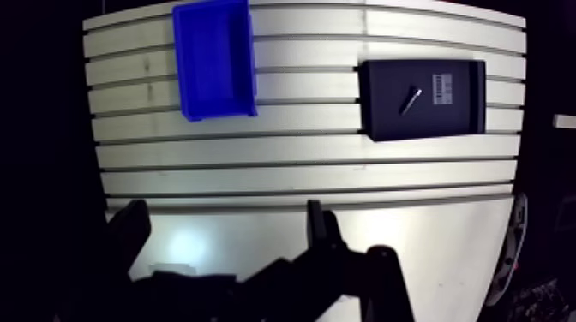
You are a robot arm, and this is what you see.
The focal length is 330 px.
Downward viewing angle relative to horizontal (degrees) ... 75 deg
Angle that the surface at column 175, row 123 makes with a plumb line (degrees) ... 90 deg
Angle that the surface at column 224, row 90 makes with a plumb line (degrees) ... 89 deg
